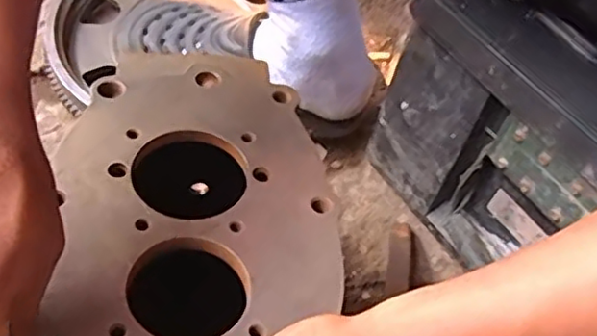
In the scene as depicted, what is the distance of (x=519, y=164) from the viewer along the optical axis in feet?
1.656

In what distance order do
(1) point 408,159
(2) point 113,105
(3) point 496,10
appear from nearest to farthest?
(2) point 113,105 < (3) point 496,10 < (1) point 408,159

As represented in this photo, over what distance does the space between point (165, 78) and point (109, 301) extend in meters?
0.169

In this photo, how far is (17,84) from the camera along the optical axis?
0.261m

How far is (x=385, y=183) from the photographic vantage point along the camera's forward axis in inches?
26.57

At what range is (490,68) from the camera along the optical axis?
474 millimetres

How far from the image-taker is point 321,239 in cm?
36.2

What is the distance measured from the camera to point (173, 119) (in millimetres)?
405

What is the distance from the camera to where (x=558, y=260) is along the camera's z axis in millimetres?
264

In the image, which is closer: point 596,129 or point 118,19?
point 596,129

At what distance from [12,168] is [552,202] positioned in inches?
15.19

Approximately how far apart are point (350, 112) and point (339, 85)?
0.115ft

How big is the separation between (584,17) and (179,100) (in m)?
0.277

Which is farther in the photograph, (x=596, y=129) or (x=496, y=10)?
(x=496, y=10)

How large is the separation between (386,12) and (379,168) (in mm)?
296

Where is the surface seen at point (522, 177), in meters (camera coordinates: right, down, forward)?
(0.169, 0.007, 0.509)

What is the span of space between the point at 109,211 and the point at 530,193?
32.1cm

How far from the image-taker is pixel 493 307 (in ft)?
0.882

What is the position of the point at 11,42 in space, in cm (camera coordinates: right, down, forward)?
(-11.7, -5.1, 25.9)

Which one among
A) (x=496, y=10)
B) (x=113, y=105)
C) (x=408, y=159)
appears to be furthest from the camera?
(x=408, y=159)

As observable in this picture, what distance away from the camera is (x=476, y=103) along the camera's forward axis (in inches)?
20.13

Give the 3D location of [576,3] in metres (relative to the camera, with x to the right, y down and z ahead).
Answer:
(0.183, -0.109, 0.447)

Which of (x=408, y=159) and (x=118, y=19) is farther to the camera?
(x=118, y=19)
